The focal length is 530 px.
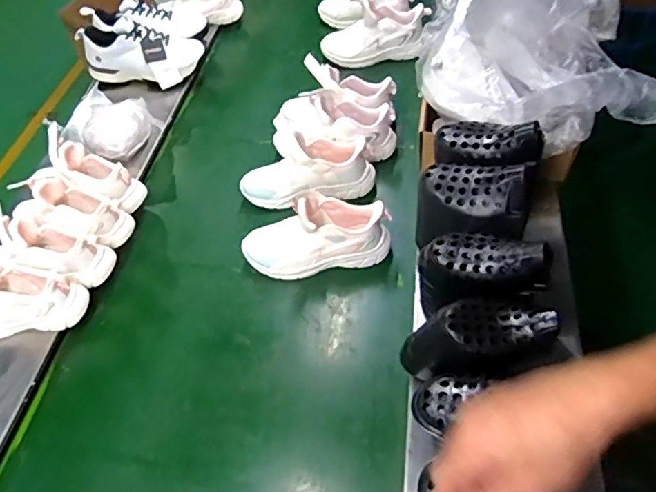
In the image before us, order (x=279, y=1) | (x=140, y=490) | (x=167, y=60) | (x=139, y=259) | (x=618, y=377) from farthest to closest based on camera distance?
(x=279, y=1) → (x=167, y=60) → (x=139, y=259) → (x=140, y=490) → (x=618, y=377)

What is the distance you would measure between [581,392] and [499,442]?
0.063m

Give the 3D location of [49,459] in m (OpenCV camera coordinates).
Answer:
(-0.393, 0.301, 0.747)

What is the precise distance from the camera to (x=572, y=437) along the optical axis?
34.0 cm

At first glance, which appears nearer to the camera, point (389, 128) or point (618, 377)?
point (618, 377)

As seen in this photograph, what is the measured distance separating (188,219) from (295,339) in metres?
0.356

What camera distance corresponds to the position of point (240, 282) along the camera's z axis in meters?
0.930

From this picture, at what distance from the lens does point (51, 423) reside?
776 millimetres

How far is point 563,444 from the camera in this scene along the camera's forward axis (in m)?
0.342

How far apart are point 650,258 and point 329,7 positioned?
1.421m

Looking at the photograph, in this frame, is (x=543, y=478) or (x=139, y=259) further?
(x=139, y=259)

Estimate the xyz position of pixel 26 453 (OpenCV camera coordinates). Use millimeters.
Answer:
(-430, 297, 756)

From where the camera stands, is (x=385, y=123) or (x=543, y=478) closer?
(x=543, y=478)

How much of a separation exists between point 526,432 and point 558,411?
0.083 ft

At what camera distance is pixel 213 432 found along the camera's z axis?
0.763 meters

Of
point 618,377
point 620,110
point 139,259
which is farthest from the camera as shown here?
point 139,259

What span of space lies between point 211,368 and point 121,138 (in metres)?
0.558

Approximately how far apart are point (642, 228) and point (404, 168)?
124.7 cm

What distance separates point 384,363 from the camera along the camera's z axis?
2.673 ft

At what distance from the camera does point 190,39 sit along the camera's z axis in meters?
1.320

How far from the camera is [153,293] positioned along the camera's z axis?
3.063ft

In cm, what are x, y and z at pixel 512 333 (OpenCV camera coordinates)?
(20.6, 9.8, 59.4)

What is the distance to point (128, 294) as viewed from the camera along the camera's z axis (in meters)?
0.938
